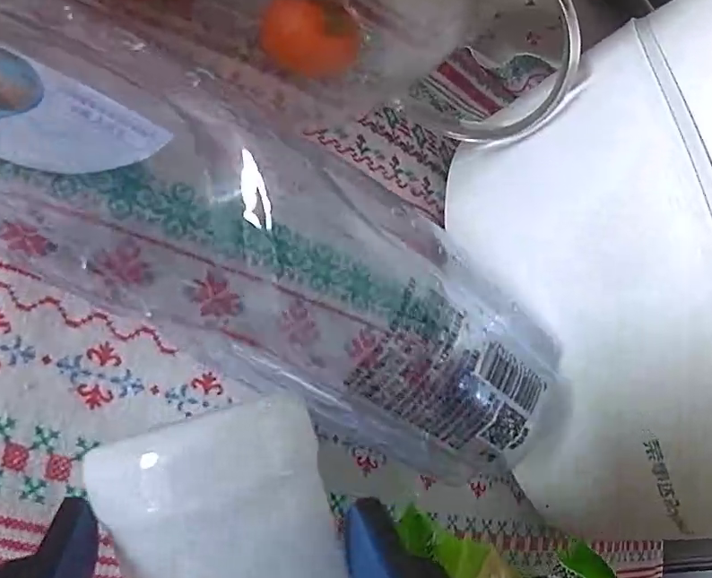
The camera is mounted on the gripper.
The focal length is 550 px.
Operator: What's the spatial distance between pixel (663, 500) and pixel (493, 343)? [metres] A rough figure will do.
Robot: 0.10m
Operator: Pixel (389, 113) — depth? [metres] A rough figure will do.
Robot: 0.24m
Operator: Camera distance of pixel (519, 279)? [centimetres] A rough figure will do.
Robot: 18cm
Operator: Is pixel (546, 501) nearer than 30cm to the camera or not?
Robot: Yes
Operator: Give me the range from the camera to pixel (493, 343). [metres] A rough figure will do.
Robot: 0.13m
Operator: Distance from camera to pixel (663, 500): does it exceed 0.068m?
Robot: Yes
